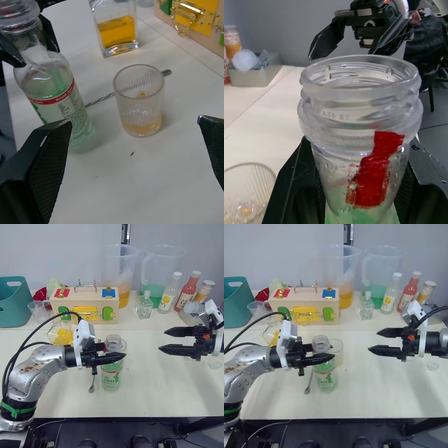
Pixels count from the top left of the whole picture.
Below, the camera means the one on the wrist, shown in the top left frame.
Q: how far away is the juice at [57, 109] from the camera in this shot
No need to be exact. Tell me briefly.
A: Relative to the camera, the juice at [57, 109] sits at a depth of 22 centimetres.
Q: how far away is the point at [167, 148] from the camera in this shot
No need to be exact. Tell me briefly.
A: Relative to the camera, the point at [167, 148] sits at a depth of 28 centimetres.
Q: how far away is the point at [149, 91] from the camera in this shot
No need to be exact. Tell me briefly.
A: Relative to the camera, the point at [149, 91] sits at a depth of 29 centimetres.
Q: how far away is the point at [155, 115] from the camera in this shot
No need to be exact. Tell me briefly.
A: Relative to the camera, the point at [155, 115] sits at a depth of 27 centimetres.
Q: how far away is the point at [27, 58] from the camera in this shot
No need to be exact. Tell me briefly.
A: Relative to the camera, the point at [27, 58] sits at a depth of 17 centimetres.
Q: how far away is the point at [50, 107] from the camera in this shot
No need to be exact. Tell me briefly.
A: Relative to the camera, the point at [50, 107] sits at a depth of 21 centimetres.
